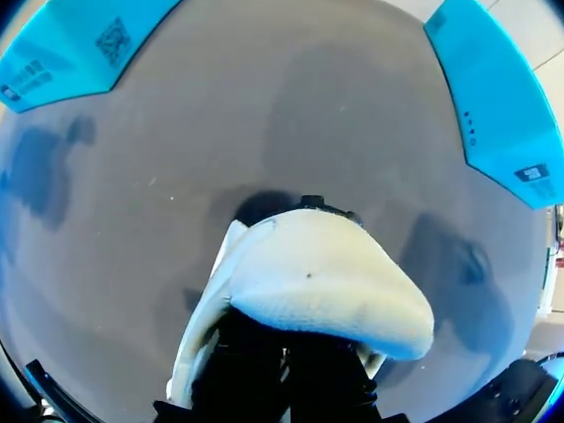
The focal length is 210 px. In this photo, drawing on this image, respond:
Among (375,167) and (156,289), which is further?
(375,167)

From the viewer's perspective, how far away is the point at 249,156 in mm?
149

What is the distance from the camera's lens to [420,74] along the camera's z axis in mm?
186

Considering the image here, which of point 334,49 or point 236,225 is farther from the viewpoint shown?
point 334,49

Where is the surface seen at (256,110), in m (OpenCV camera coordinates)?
(-0.020, -0.080, 0.154)

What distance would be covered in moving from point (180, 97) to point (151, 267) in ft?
0.459

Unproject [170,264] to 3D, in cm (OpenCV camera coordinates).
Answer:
(-8.0, 3.9, 13.5)

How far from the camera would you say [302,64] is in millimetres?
164

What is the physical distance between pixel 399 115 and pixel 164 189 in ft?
0.725

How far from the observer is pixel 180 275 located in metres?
0.135

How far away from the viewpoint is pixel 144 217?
0.135 m

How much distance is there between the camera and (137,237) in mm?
133

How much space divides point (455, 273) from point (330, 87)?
0.751 ft

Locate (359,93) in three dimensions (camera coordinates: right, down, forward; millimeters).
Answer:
(73, -110, 167)

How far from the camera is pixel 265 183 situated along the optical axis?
0.487ft

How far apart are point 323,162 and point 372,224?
2.44 inches

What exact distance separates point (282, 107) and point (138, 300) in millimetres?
194

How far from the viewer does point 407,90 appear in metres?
0.178

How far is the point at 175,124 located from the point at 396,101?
20.9 cm

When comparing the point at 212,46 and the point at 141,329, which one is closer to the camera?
the point at 141,329

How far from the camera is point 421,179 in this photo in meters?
0.166
